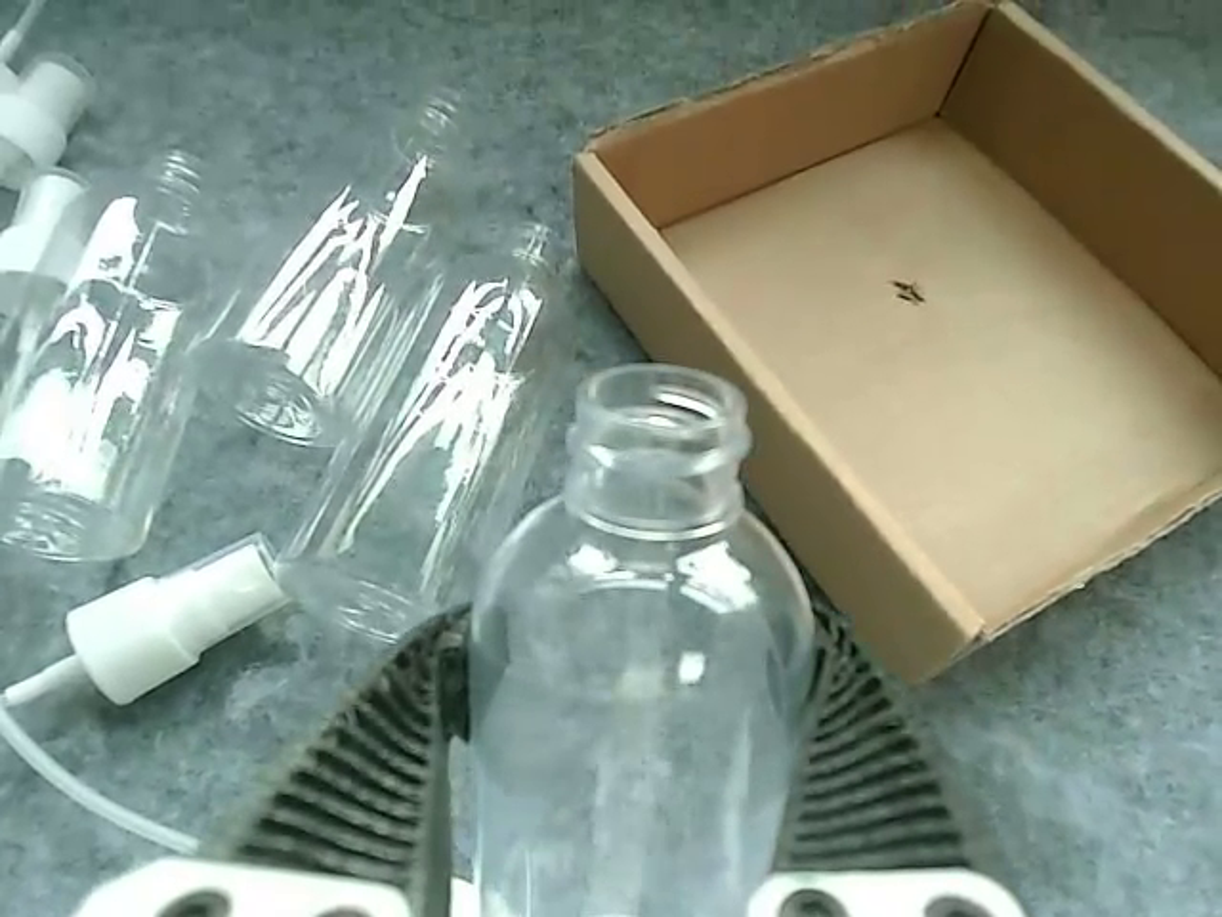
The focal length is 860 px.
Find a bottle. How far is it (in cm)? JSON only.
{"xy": [642, 625], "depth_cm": 10.5}
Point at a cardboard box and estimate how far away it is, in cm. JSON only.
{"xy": [940, 247], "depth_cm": 27.1}
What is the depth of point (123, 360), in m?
0.231
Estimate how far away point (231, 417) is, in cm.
22.5
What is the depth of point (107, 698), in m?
0.189
